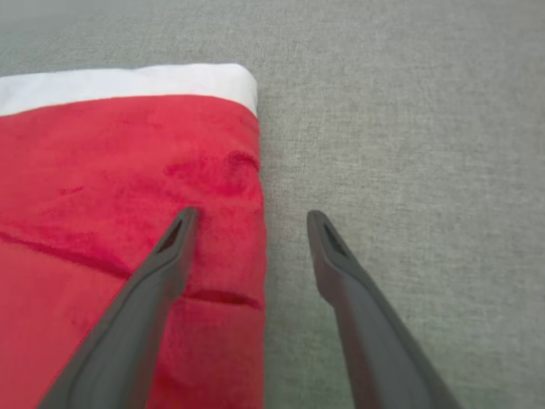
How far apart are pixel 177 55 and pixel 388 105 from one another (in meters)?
0.132

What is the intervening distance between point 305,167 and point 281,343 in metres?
0.077

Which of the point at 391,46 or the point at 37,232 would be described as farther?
the point at 391,46

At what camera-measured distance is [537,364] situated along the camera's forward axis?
98mm

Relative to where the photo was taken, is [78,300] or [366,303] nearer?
[366,303]

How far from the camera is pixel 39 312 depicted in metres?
0.091

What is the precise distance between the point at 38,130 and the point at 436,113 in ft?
0.587

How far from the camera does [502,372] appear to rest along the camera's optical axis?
9.9 centimetres

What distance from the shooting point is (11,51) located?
0.216 m

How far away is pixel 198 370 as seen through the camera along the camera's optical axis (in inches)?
3.41

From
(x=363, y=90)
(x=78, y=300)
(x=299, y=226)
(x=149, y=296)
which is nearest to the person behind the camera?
(x=149, y=296)

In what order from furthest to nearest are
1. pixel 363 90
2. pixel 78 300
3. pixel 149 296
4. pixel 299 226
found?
pixel 363 90
pixel 299 226
pixel 78 300
pixel 149 296

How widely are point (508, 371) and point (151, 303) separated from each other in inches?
4.81

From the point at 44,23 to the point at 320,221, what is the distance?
30.4cm

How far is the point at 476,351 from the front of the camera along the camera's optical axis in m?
0.102

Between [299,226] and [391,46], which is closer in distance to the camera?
[299,226]

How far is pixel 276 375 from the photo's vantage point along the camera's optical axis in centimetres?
10.6

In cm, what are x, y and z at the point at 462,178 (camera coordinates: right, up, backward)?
(8.1, 1.1, -12.2)

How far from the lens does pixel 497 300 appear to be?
0.348 feet

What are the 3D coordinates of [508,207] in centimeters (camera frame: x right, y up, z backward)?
(9.6, -0.1, -11.6)

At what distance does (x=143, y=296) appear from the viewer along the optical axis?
6.8 centimetres

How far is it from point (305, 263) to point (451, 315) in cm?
5.7

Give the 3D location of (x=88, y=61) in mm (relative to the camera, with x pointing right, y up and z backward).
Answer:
(-133, 104, -189)
